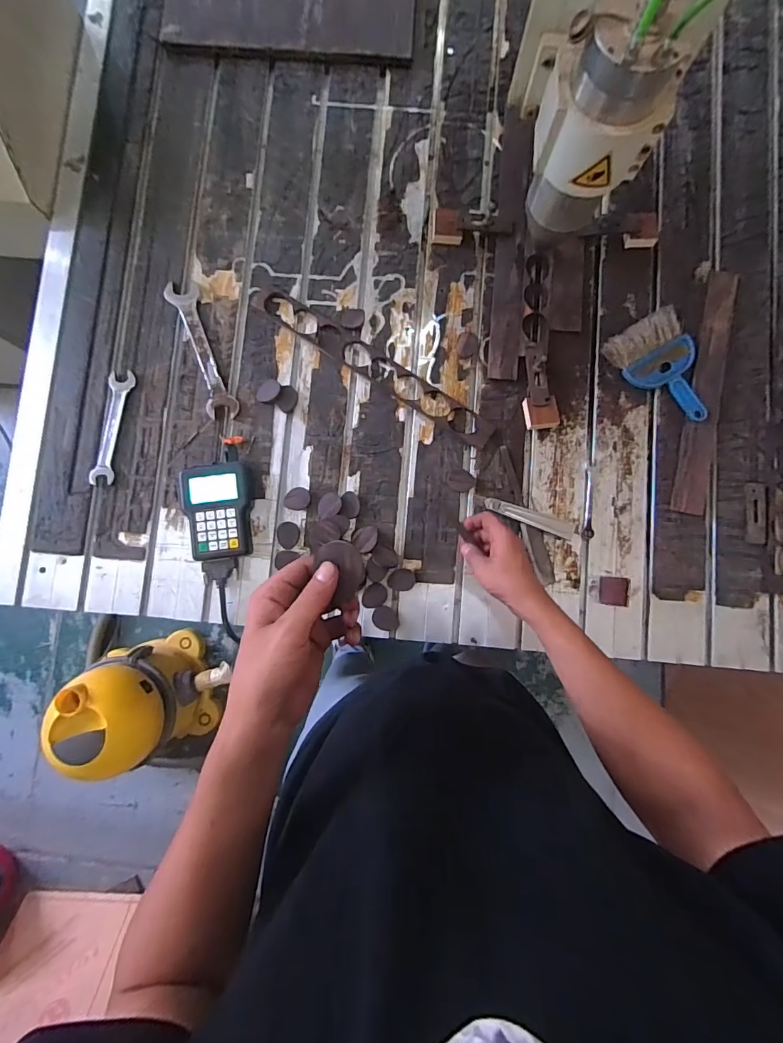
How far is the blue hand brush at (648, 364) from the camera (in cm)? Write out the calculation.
Edge pixels: (637, 321), (701, 422)
True size across the line of sight ≈ 19.7 cm
Size in pixels = √((701 − 637)² + (422 − 321)²) = 120 px
Focal length ≈ 430 px
Distance from the camera = focal length × true size / size in pixels = 430 × 19.7 / 120 = 70.6 cm
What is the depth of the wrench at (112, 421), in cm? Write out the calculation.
Edge pixels: (126, 371), (103, 484)
True size across the line of sight ≈ 18.9 cm
Size in pixels = √((126 − 103)² + (484 − 371)²) = 115 px
Distance from the camera = focal length × true size / size in pixels = 430 × 18.9 / 115 = 70.7 cm
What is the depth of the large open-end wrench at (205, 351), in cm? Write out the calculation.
Edge pixels: (181, 293), (229, 419)
True size across the line of sight ≈ 22.7 cm
Size in pixels = √((229 − 181)² + (419 − 293)²) = 135 px
Distance from the camera = focal length × true size / size in pixels = 430 × 22.7 / 135 = 72.3 cm
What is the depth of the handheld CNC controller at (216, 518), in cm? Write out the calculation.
Edge pixels: (216, 463), (216, 560)
True size across the line of sight ≈ 15.4 cm
Size in pixels = 560 − 463 = 97 px
Distance from the camera = focal length × true size / size in pixels = 430 × 15.4 / 97 = 68.3 cm
